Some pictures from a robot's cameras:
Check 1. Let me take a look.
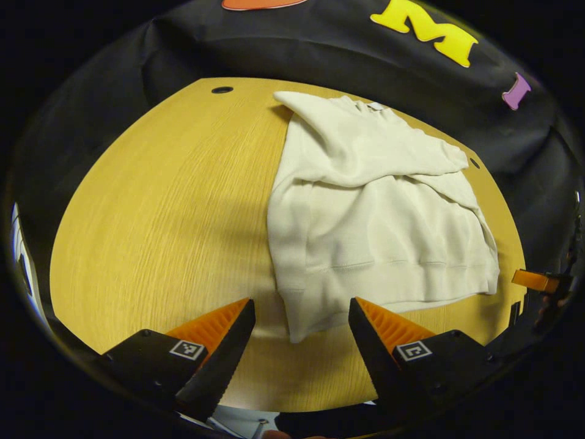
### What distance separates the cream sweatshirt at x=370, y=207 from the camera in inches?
That's 7.6 inches.

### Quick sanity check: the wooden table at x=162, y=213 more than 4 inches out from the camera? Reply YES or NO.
YES

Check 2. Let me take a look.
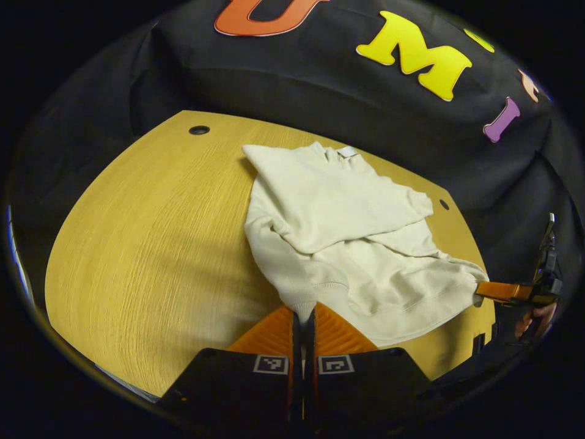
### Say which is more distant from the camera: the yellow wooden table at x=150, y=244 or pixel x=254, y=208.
Pixel x=254, y=208, by depth.

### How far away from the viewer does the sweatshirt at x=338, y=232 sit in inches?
The sweatshirt at x=338, y=232 sits about 10.4 inches away.

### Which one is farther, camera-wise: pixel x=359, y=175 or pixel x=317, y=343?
Farther: pixel x=359, y=175

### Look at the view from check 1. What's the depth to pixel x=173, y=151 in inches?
Roughly 8.5 inches.

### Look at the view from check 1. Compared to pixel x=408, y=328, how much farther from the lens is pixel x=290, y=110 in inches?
Roughly 8.7 inches.

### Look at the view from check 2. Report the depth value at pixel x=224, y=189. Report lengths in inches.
Estimated at 11.4 inches.

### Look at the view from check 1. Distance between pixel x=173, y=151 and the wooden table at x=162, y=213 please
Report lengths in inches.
It comes to 4.3 inches.

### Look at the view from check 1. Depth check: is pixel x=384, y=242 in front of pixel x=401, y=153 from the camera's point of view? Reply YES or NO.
YES

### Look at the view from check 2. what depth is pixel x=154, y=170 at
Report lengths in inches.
About 11.1 inches from the camera.

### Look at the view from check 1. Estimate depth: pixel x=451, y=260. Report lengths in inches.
7.3 inches from the camera.

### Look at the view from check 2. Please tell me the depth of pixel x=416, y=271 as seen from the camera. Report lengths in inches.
Estimated at 9.8 inches.

